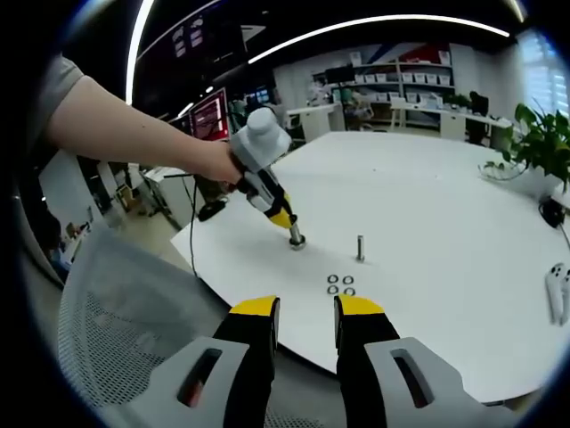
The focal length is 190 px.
Q: I'm trying to figure out how much farther back the spot at pixel column 341, row 119 is than the spot at pixel column 240, row 345. Any idea? Reply in plain English.
A: From the camera, the spot at pixel column 341, row 119 is more distant than the spot at pixel column 240, row 345 by 364.7 centimeters.
Q: the spot at pixel column 366, row 245 further from lens than the spot at pixel column 424, row 123
Answer yes or no.
A: no
Q: Depth-wise, which is further back, the spot at pixel column 205, row 232 or the spot at pixel column 353, row 135? Reply in plain English.
A: For the spot at pixel column 205, row 232 versus the spot at pixel column 353, row 135, the deeper object is the spot at pixel column 353, row 135.
